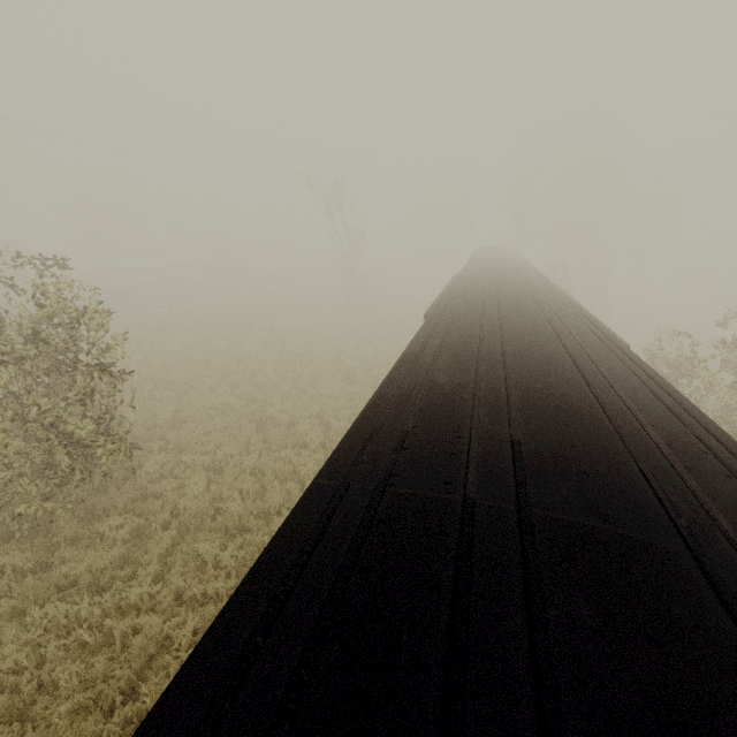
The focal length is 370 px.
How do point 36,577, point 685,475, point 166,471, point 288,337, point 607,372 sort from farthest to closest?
1. point 288,337
2. point 166,471
3. point 36,577
4. point 607,372
5. point 685,475

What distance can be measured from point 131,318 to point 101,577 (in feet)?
63.8

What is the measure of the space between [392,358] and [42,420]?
14.4 meters

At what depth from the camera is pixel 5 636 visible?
20.4 ft

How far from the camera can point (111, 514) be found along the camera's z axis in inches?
330

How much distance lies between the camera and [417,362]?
182 inches

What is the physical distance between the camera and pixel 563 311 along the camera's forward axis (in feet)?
26.4

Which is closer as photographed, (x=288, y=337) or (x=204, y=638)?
(x=204, y=638)

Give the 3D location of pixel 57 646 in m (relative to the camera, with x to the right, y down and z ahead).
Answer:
(-5.29, 4.72, 6.25)

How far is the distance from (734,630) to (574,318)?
695cm

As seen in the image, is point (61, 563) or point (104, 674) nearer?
point (104, 674)

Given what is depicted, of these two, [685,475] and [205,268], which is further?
[205,268]

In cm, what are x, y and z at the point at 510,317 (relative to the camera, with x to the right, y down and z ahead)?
(257, -92, 665)

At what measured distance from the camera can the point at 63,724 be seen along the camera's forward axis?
17.4ft

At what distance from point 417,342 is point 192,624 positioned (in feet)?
20.0

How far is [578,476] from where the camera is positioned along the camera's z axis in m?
2.40

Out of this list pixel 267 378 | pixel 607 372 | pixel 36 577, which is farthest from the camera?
pixel 267 378
